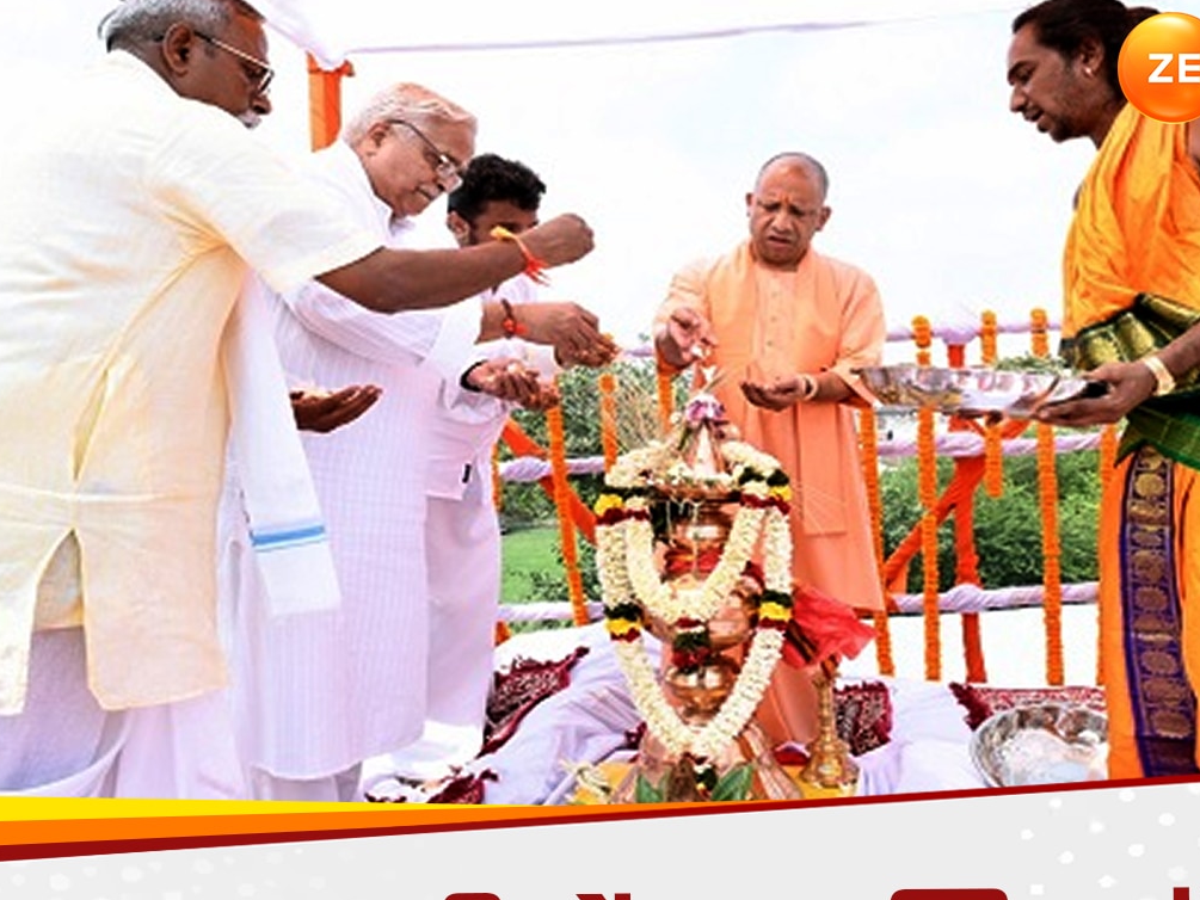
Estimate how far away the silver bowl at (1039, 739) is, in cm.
353.7
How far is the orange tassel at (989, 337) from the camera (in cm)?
525.8
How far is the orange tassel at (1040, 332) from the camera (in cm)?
526.6
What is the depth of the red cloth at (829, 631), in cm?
345.5
